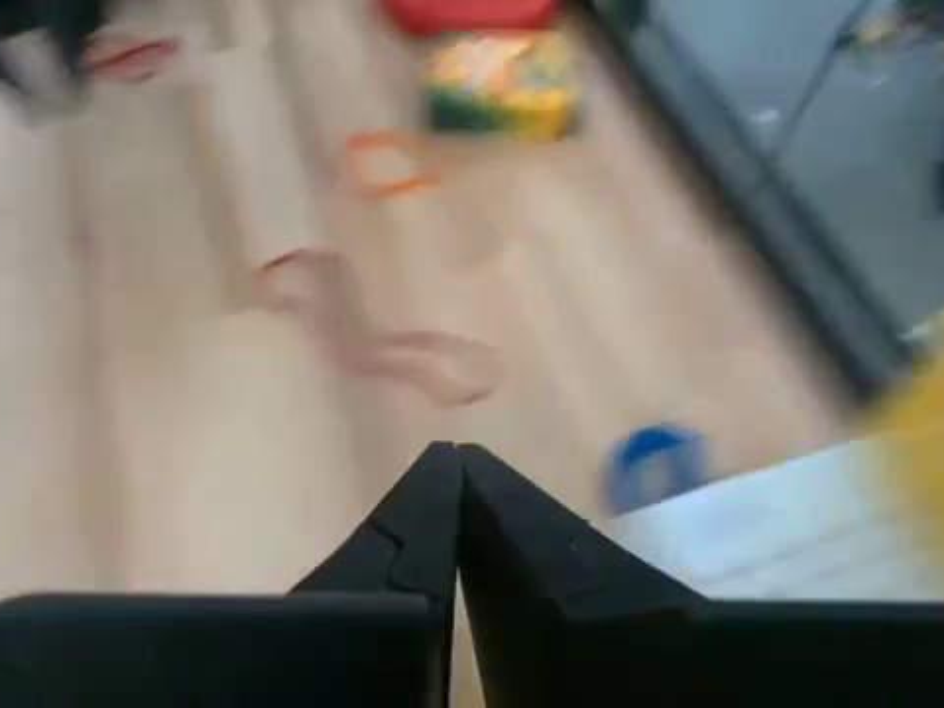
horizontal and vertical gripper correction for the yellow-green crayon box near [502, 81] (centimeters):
5.5 right, 8.0 up
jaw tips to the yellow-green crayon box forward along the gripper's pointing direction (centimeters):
36.9
